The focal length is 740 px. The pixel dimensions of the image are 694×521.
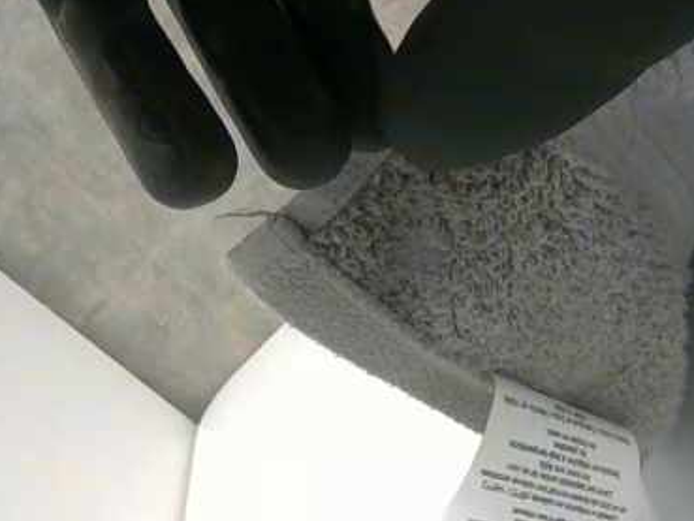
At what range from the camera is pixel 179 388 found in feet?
2.355

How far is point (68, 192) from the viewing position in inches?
25.63

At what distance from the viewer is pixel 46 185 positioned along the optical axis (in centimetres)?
64.7

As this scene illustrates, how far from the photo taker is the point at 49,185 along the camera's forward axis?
0.647m

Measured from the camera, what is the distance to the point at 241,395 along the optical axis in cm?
65.6

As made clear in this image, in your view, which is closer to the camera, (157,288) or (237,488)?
(237,488)

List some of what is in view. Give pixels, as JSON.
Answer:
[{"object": "white care label", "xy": [544, 503]}, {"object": "towel", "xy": [533, 283]}]

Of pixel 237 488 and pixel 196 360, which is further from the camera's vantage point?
pixel 196 360

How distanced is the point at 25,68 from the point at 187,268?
0.218 metres

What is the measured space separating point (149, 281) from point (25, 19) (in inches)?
9.70

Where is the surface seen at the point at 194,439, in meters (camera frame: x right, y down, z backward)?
(-0.135, 0.158, -0.679)

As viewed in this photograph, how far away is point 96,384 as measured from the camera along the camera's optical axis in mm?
634

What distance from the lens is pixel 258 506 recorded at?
0.481m

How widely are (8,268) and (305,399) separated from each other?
309mm

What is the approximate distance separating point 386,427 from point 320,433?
7.4 centimetres

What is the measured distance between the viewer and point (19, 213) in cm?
65.1

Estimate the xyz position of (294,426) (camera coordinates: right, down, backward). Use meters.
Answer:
(-0.036, 0.114, -0.526)
